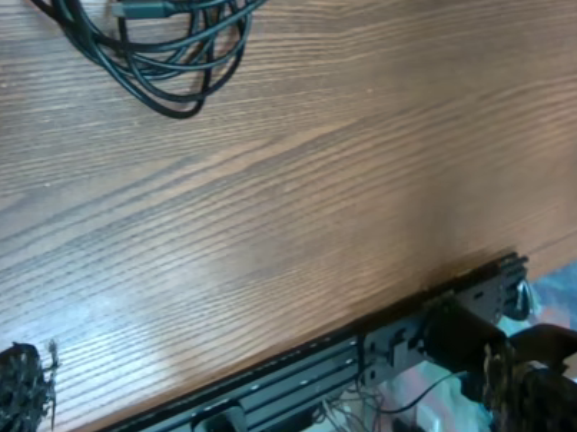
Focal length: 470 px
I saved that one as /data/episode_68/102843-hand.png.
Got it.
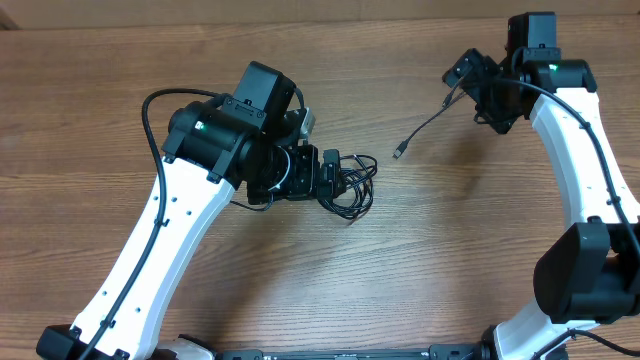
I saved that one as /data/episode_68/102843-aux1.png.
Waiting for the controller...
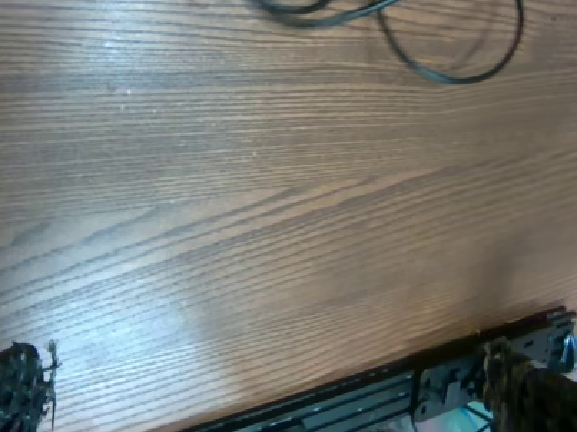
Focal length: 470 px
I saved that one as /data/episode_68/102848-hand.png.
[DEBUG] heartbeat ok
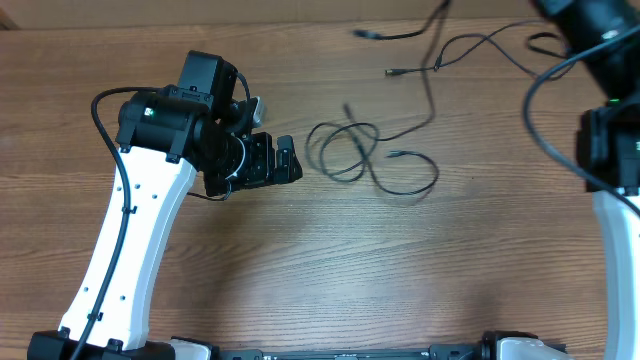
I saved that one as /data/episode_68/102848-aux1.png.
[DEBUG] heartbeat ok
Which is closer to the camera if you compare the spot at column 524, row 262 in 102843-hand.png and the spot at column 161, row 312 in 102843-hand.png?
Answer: spot at column 161, row 312 in 102843-hand.png
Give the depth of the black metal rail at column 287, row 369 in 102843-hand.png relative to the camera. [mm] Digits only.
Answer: 428
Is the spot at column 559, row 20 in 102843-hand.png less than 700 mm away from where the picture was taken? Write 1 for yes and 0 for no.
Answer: 1
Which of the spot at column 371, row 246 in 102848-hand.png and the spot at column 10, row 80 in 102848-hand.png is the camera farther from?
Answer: spot at column 371, row 246 in 102848-hand.png
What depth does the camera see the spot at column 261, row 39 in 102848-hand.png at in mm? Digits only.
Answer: 316
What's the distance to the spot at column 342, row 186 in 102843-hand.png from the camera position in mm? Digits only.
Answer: 411
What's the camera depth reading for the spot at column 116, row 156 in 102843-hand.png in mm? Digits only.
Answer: 309
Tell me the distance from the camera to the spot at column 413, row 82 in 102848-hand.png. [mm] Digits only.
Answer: 383
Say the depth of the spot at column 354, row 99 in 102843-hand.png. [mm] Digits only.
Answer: 388
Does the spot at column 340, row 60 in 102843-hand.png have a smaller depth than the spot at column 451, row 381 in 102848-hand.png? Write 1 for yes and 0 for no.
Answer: 1
